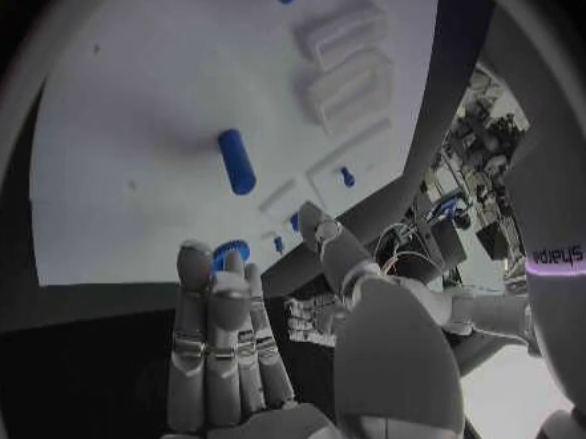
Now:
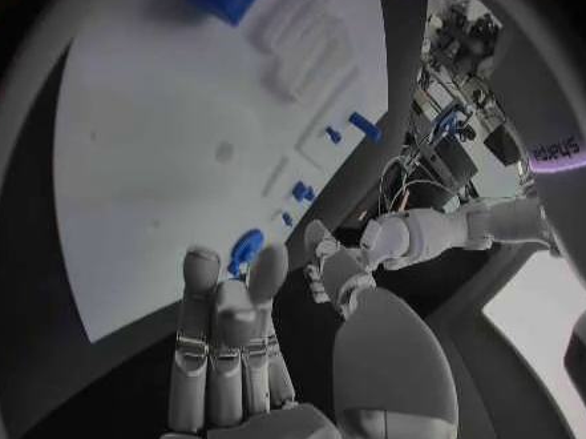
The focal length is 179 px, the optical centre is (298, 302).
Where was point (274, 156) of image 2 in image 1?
[282, 173]
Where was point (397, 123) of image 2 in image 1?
[407, 191]
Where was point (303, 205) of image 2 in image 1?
[298, 237]
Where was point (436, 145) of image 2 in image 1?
[433, 225]
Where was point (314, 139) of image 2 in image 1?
[327, 173]
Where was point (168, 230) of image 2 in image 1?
[148, 202]
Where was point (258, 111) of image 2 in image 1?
[280, 116]
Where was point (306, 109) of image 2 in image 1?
[328, 139]
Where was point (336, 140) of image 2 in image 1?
[349, 184]
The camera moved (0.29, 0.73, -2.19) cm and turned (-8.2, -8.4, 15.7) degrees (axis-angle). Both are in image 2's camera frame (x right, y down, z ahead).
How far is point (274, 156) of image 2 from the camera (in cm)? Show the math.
Same point in image 1: (282, 173)
Lens distortion: too large to triangulate
Depth: about 17.8 cm
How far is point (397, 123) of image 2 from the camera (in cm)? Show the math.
Same point in image 1: (407, 191)
Lens distortion: too large to triangulate
Depth: about 31.1 cm
